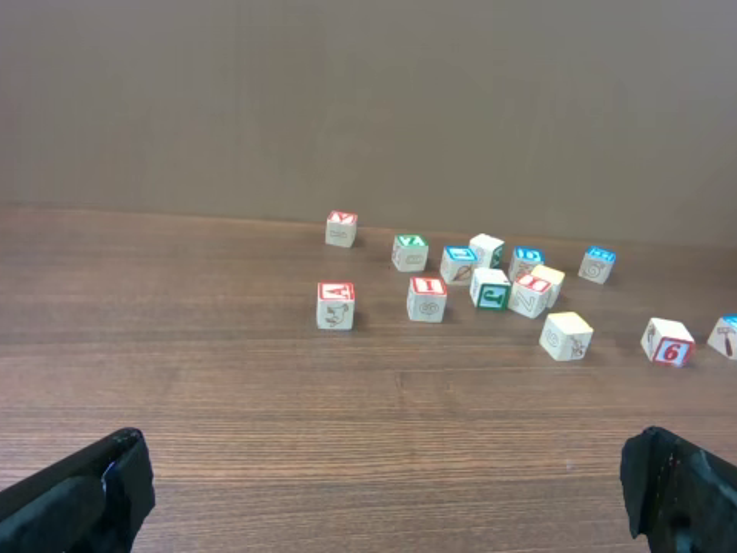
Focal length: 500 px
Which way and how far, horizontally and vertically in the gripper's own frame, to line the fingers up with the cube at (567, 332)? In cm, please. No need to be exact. right by 14 cm; down by 15 cm
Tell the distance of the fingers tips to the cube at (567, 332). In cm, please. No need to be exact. approximately 36 cm
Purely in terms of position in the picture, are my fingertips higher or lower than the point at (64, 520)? higher
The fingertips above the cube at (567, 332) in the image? no
